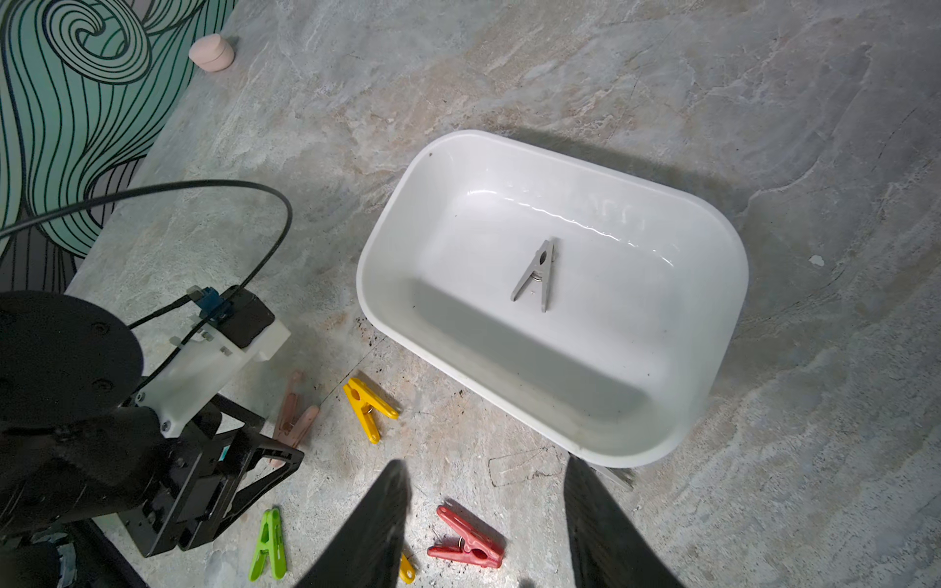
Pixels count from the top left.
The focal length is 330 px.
Find: distance between gripper tips and the yellow clothespin @ column 364, row 399. [cm] roughly 21.4cm
Does reaching the lime-green clothespin @ column 269, row 548 mean moving the hand left or right? left
Give the two-axis move, ignoring depth, that centers the gripper on the red clothespin @ column 478, row 550. [cm] left: 0.1cm / down: 17.5cm
How far does the hand need to go straight ahead to be even with the red clothespin @ column 478, row 550 in cm? roughly 7.3cm
